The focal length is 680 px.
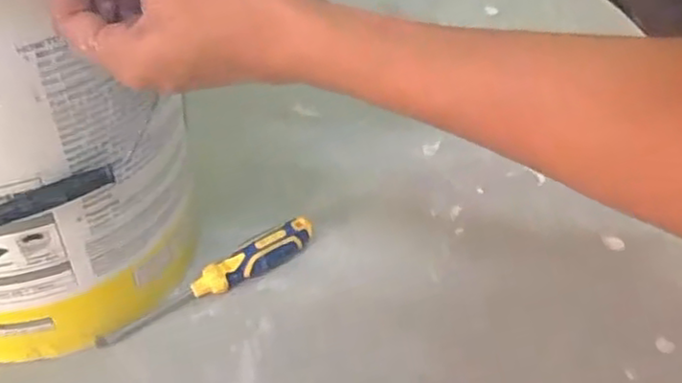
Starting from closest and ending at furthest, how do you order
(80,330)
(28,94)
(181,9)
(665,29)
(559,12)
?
(181,9), (28,94), (665,29), (80,330), (559,12)

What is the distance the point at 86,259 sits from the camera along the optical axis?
0.489 m

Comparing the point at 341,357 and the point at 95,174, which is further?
the point at 341,357

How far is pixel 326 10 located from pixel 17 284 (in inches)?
12.43

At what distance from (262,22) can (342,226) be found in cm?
37.6

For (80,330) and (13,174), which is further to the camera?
(80,330)

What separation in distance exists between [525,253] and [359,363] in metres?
0.189

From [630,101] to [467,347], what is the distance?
0.361m

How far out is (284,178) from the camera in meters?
0.696

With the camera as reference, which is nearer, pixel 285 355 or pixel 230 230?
pixel 285 355

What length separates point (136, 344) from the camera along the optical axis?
1.837 ft

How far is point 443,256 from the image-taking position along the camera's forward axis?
629mm

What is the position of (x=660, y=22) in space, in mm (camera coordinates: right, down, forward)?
(239, -127, 490)

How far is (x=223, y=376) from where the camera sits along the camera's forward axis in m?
0.544

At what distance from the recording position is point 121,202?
0.484m

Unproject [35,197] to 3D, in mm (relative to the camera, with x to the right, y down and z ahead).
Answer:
(-185, 4, 423)

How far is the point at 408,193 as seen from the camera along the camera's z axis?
0.695 m

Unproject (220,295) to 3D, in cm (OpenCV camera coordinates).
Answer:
(-10.3, 9.0, 59.5)

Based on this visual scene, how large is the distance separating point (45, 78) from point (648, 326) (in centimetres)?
51.4

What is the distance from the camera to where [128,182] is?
0.483 metres

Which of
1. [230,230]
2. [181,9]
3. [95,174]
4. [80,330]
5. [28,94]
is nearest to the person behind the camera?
[181,9]

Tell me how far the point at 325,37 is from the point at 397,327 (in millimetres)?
343

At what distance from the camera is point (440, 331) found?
22.91 inches
